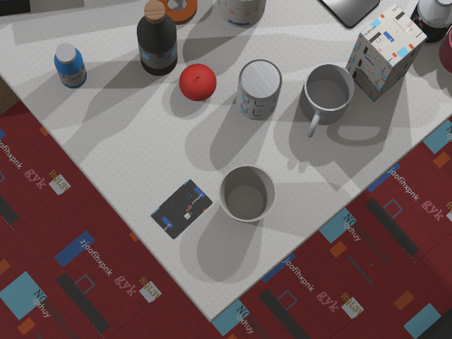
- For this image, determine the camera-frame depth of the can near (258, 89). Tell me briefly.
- It's about 185 cm away.
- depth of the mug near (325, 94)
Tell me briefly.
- Somewhere near 198 cm.
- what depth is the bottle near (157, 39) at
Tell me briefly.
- I'd say 183 cm.
